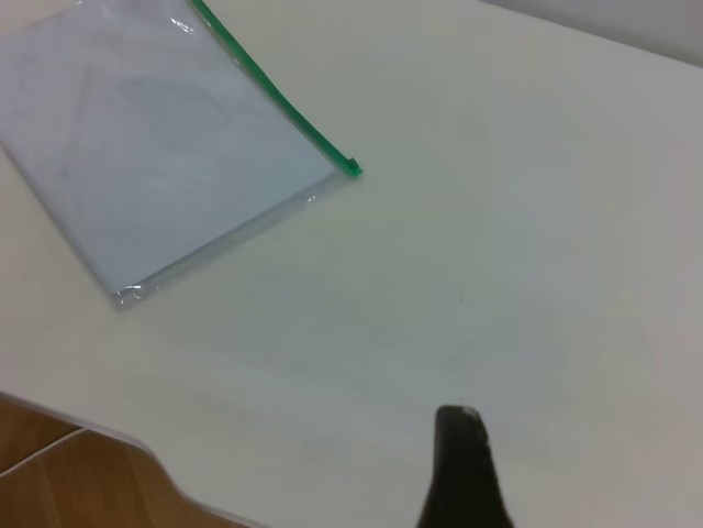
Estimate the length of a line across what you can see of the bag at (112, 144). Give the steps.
Actual span ≈ 23.7 cm
Endpoints: (32, 190), (255, 63)
Span in pixels = sqrt((255 - 32)^2 + (190 - 63)^2) = 257 px
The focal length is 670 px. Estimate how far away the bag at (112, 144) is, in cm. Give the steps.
Depth = focal length * actual span / span in pixels = 670 * 23.7 / 257 = 61.8 cm
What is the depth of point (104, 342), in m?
0.491
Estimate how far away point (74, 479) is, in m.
1.215
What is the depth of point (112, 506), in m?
1.194
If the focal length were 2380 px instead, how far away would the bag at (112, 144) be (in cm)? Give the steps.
Depth = focal length * actual span / span in pixels = 2380 * 23.7 / 257 = 219.5 cm
